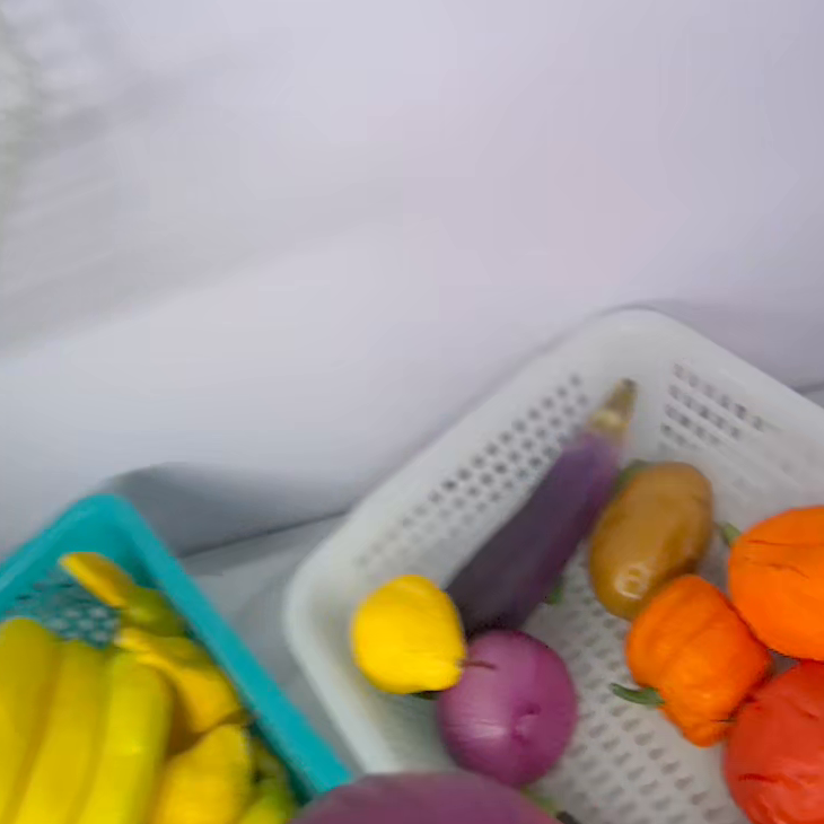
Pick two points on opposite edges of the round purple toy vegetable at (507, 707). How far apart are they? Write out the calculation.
Real size ≈ 6.1 cm
Endpoints: (457, 682), (569, 738)
Apparent size = √((569 - 457)² + (738 - 682)²) = 125 px
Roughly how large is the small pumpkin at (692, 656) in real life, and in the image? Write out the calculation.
Real size ≈ 5.7 cm
Endpoints: (660, 706), (729, 603)
Apparent size = √((729 - 660)² + (706 - 603)²) = 124 px
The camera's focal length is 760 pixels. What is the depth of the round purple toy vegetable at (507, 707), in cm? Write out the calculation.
Distance = focal length × real size / apparent size = 760 × 6.1 / 125 = 37.1 cm
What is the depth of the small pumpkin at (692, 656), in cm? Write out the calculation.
Distance = focal length × real size / apparent size = 760 × 5.7 / 124 = 34.9 cm
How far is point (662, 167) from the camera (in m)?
0.38
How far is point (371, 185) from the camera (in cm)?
37.3
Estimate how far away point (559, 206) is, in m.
0.39
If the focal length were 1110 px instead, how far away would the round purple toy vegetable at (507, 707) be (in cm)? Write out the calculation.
Distance = focal length × real size / apparent size = 1110 × 6.1 / 125 = 54.2 cm
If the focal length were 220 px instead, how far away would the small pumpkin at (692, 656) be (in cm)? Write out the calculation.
Distance = focal length × real size / apparent size = 220 × 5.7 / 124 = 10.1 cm
